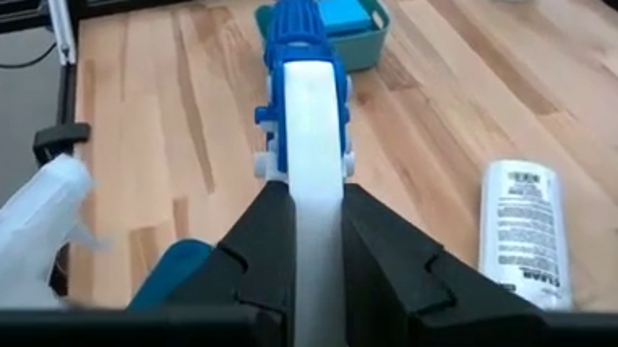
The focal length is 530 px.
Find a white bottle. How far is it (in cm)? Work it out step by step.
Location: (523, 248)
Edge pixels: (480, 235), (565, 235)
Apparent size = 565 − 480 = 85 px
True size ≈ 6.6 cm
Distance = focal length × true size ÷ apparent size = 530 × 6.6 ÷ 85 = 41.2 cm
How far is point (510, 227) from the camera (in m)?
0.43
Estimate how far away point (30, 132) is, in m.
1.90
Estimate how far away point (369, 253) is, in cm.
7.4
